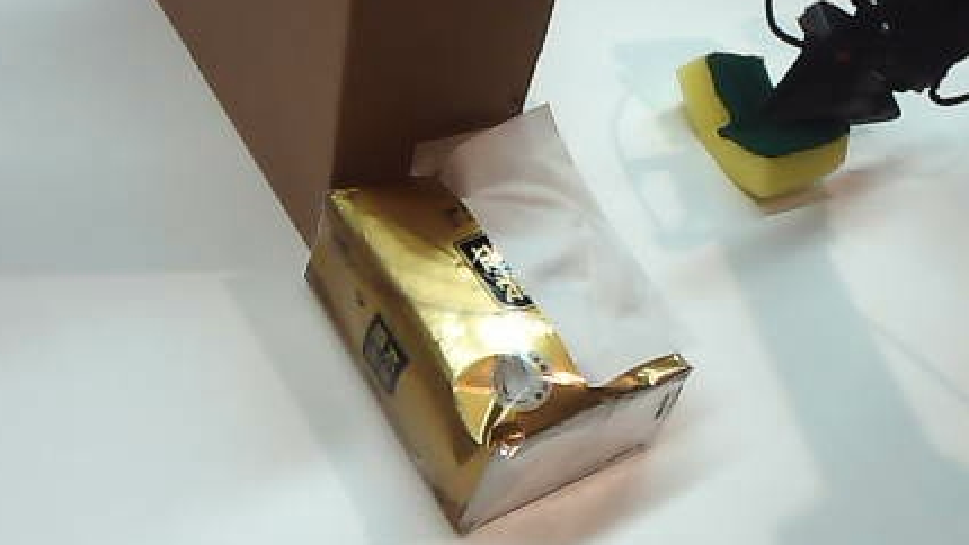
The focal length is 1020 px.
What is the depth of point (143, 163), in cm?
46.5
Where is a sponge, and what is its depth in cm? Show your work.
Position in the image: (769, 156)
Endpoints: (681, 68), (819, 177)
Apparent span = √((819 − 681)² + (177 − 68)²) = 176 px
True span ≈ 10.3 cm
Distance = focal length × true span / apparent span = 1020 × 10.3 / 176 = 59.7 cm
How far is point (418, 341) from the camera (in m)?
0.381
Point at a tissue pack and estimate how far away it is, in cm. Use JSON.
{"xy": [499, 420], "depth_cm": 36.2}
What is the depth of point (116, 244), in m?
0.431
